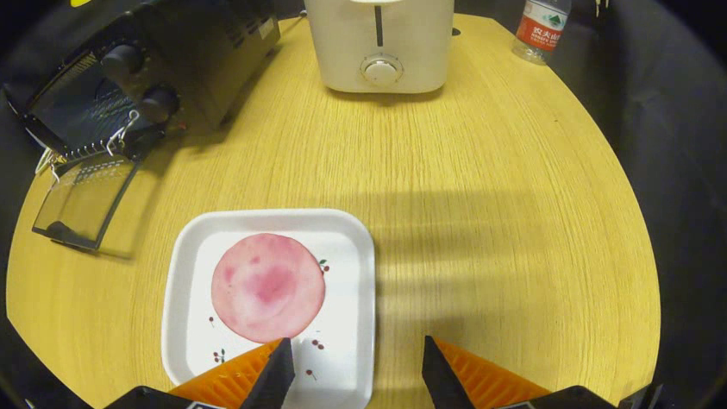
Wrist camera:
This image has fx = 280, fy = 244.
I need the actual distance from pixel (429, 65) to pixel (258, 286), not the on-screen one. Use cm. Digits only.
25
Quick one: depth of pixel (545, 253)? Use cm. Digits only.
18
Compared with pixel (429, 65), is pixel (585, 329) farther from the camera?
No.
